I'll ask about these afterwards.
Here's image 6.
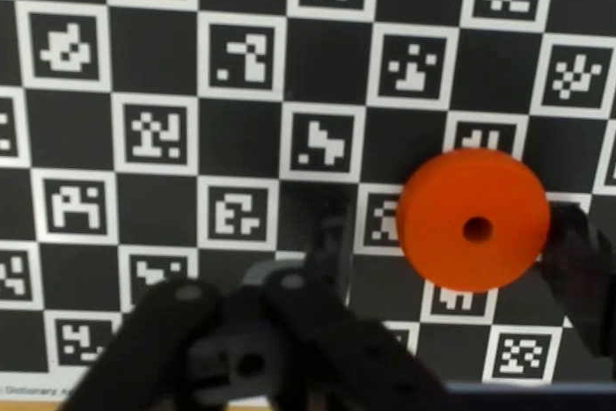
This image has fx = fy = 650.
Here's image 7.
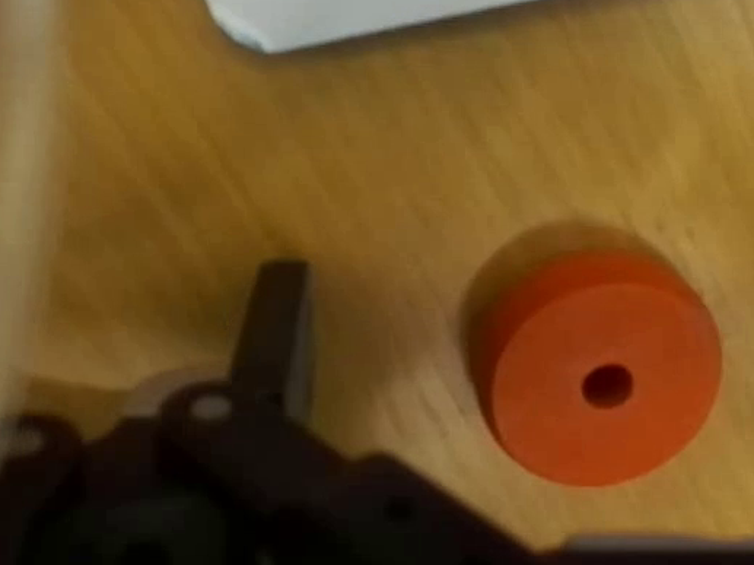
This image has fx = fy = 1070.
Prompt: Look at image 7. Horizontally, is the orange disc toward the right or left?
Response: right

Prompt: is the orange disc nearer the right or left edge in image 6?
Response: right

